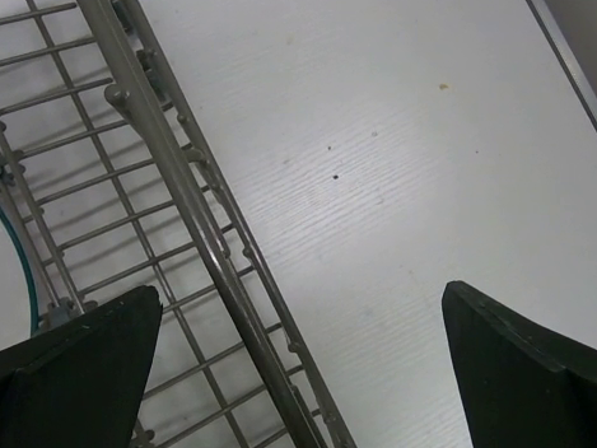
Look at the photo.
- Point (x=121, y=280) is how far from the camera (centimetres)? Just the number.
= 32.7
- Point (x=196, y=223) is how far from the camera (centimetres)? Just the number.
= 14.7
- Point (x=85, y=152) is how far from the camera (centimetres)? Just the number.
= 33.2
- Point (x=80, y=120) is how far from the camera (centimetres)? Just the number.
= 33.3
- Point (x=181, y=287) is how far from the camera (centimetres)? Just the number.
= 33.1
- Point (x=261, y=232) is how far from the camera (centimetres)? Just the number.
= 34.1
